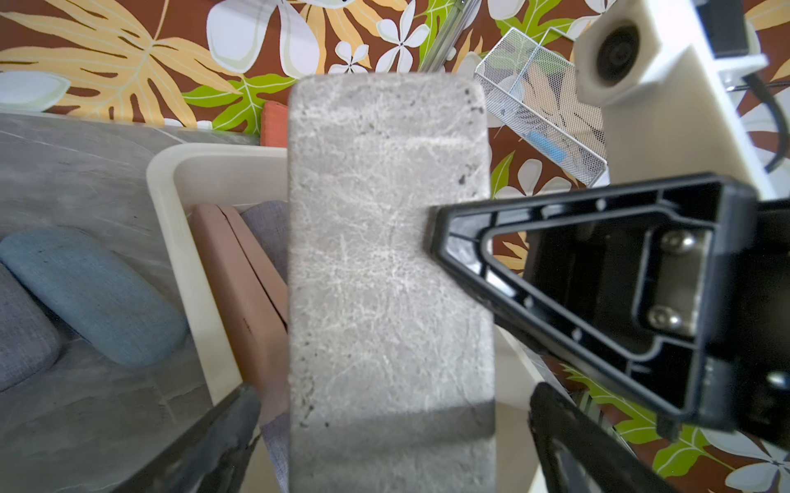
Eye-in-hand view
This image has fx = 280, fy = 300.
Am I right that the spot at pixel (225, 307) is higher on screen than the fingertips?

Yes.

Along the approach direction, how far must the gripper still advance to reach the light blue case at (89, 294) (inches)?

About 5.2 inches.

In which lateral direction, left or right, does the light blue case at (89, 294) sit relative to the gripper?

Left.

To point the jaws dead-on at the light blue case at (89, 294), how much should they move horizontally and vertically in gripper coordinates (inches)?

Left: 10.3 inches, then down: 2.2 inches.

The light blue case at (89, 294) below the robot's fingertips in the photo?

No.

